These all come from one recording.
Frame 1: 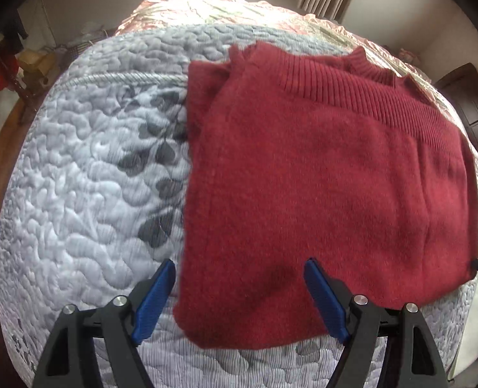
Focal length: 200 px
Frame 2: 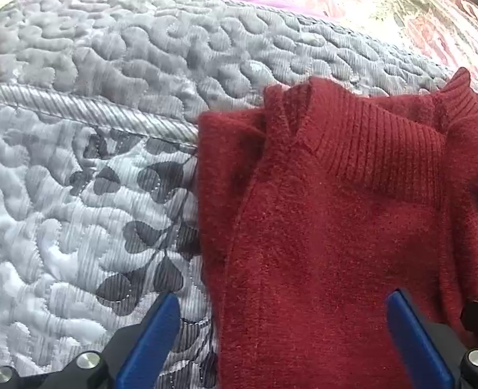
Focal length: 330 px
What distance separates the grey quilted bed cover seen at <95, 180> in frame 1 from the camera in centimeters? 13.5 centimeters
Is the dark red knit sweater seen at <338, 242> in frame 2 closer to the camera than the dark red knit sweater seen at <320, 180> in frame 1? No
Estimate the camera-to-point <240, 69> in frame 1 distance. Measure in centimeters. 16.1 centimeters
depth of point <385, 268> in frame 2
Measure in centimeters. 18.6 centimeters
